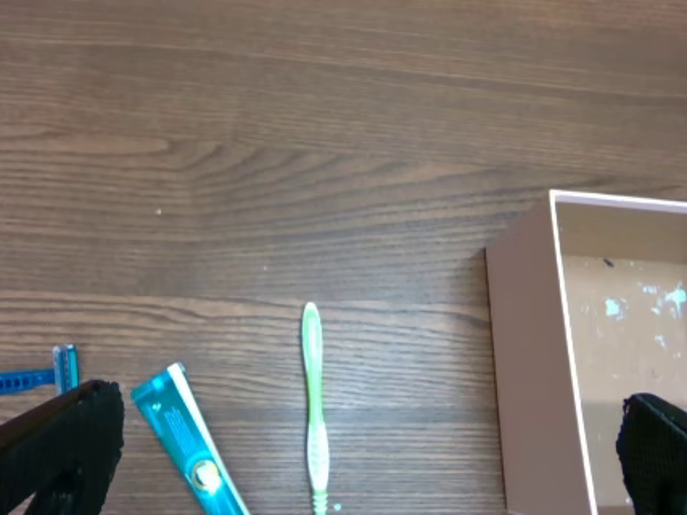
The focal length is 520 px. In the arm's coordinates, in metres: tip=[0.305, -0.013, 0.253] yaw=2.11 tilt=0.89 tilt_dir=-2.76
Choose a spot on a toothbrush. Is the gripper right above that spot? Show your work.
Toothbrush: pixel (319, 457)
Spot straight below the gripper: (286, 443)
Offset right in the picture ≈ 0.020 m
Offset up in the picture ≈ -0.009 m
Picture right, in the arm's axes = (cos(yaw), sin(yaw)) = (cos(2.11), sin(2.11)) = (-0.513, 0.858)
Picture up, in the arm's axes = (-sin(yaw), cos(yaw)) = (-0.858, -0.513)
Move = offset right × picture right + offset up × picture up = 0.020 × (-0.513, 0.858) + (-0.009) × (-0.858, -0.513) = (-0.003, 0.022) m
Goal = tip + move = (0.305, -0.013) + (-0.003, 0.022) = (0.302, 0.009) m
Distance to move = √((-0.003)² + 0.022²) = 0.022 m
Lined up (within 0.02 m)? 0.022 ≥ 0.02, so no
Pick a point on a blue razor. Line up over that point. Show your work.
Blue razor: pixel (4, 383)
Spot straight below the gripper: (286, 443)
Offset right in the picture ≈ -0.171 m
Offset up in the picture ≈ 0.030 m
Picture right, in the arm's axes = (cos(yaw), sin(yaw)) = (cos(2.11), sin(2.11)) = (-0.513, 0.858)
Picture up, in the arm's axes = (-sin(yaw), cos(yaw)) = (-0.858, -0.513)
Move = offset right × picture right + offset up × picture up = -0.171 × (-0.513, 0.858) + 0.030 × (-0.858, -0.513) = (0.062, -0.162) m
Goal = tip + move = (0.305, -0.013) + (0.062, -0.162) = (0.367, -0.175) m
Distance to move = √(0.062² + (-0.162)²) = 0.173 m
Lined up to begin with (within 0.02 m)? 0.173 ≥ 0.02, so no
